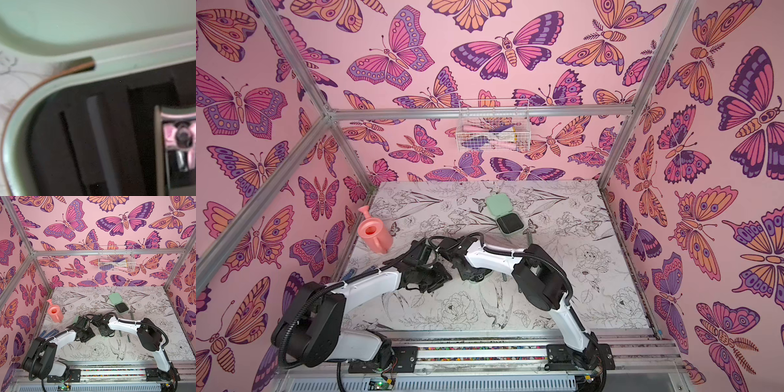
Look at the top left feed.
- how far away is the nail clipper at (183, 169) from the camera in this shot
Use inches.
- around 2.9 in
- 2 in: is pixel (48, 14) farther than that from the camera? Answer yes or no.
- yes
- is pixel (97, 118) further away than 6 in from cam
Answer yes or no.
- no
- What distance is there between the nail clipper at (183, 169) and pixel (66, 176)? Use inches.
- around 1.5 in
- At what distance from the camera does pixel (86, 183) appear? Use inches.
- around 3.5 in
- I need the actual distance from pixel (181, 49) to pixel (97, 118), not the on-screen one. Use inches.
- around 1.4 in
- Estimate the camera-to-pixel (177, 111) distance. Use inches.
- around 2.9 in
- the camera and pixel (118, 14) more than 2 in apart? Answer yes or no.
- yes
